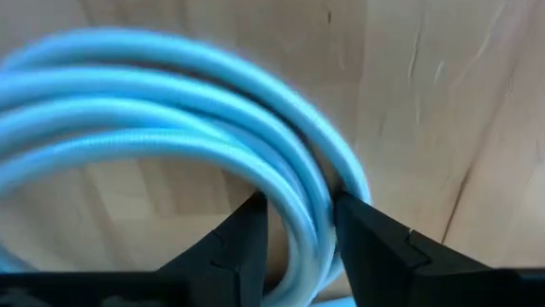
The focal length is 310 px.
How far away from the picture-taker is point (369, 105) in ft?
0.326

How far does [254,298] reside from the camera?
3.05 inches

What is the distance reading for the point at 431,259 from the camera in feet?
0.206

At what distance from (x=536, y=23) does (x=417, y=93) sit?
3.5 centimetres

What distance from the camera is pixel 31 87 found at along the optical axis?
87 millimetres

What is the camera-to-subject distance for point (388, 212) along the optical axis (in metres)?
0.124

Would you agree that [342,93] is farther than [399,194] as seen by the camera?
No

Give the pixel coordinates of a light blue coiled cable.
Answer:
[167,99]

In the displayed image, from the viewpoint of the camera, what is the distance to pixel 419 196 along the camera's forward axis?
0.395 ft

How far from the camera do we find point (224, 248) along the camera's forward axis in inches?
2.62

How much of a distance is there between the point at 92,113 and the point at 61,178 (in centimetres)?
4.1

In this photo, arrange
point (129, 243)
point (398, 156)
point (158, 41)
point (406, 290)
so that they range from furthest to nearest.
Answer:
1. point (129, 243)
2. point (398, 156)
3. point (158, 41)
4. point (406, 290)

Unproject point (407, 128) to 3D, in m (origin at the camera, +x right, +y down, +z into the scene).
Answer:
(0.046, -0.009, 0.104)

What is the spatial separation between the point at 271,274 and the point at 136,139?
0.086 metres

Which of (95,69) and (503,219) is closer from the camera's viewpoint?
(95,69)

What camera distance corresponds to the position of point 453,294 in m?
0.051

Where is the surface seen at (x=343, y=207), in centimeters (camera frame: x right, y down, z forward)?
(2.4, 1.8, 10.1)

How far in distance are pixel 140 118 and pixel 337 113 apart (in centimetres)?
6.0
